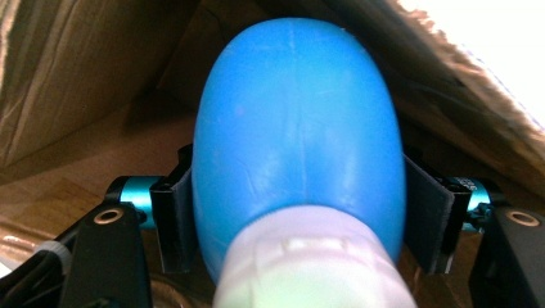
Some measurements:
If I'm looking through this camera, how far away is the spot at [55, 76] in centimetres? Number only.
Answer: 7.6
i need the depth for the spot at [68, 66]
In centimetres, please. Number only.
Answer: 7.9
Could you estimate how far the spot at [28, 173] is from the camera in centimetres? Number only.
Answer: 8.3
what is distance of the spot at [64, 41] to the camera
In centimetres, please. Number only.
Answer: 7.1
What distance separates the spot at [0, 196] from the spot at [64, 41] in centimetres? Number only.
Answer: 4.4
How far is the spot at [55, 76] located from the spot at [68, 66] in centimetres? Number only.
Answer: 0.5
Estimate depth: the spot at [0, 196]. In centimetres, please. Number only.
Answer: 7.2
Depth reading at the spot at [109, 167] in centimetres? Number only.
Answer: 10.7
